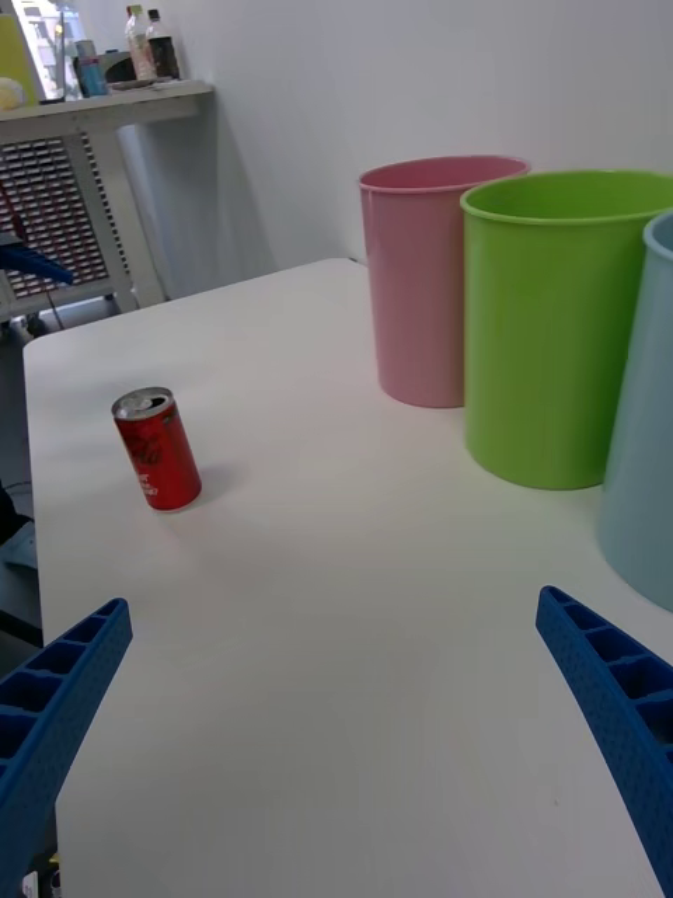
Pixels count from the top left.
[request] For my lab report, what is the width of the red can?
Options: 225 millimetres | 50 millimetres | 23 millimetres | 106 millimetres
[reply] 50 millimetres
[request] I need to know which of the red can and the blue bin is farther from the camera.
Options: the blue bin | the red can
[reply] the red can
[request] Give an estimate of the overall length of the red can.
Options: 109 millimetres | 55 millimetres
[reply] 109 millimetres
